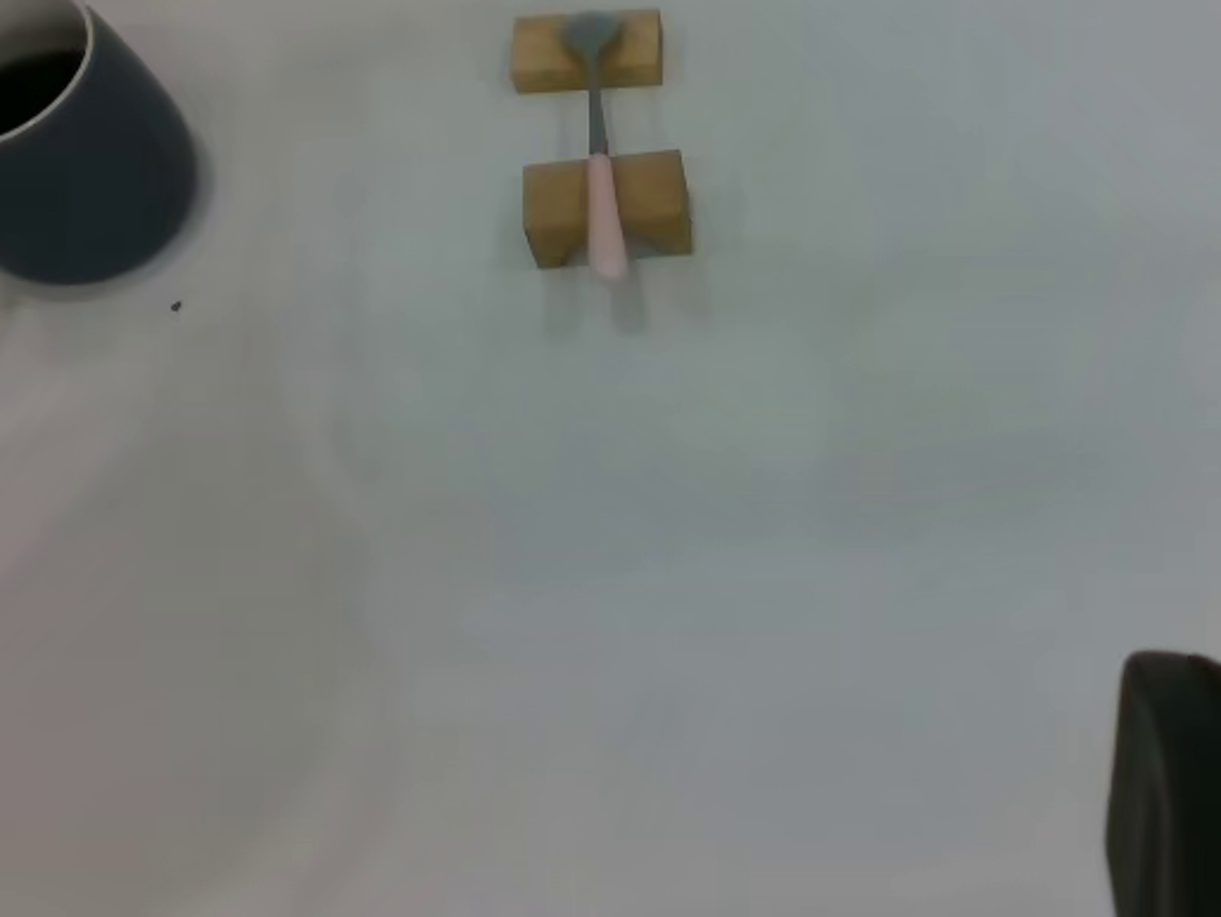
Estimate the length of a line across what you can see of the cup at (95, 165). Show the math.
Real size ≈ 10.7 cm
Opposite edges: (95, 10), (95, 283)
Apparent size = 283 - 10 = 273 px
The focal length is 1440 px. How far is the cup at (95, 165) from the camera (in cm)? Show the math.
Depth = focal length · real size / apparent size = 1440 · 10.7 / 273 = 56.4 cm
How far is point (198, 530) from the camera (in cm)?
52.4
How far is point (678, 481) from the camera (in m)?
0.53
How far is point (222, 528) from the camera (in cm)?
52.4
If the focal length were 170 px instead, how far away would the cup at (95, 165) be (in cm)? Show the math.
Depth = focal length · real size / apparent size = 170 · 10.7 / 273 = 6.7 cm
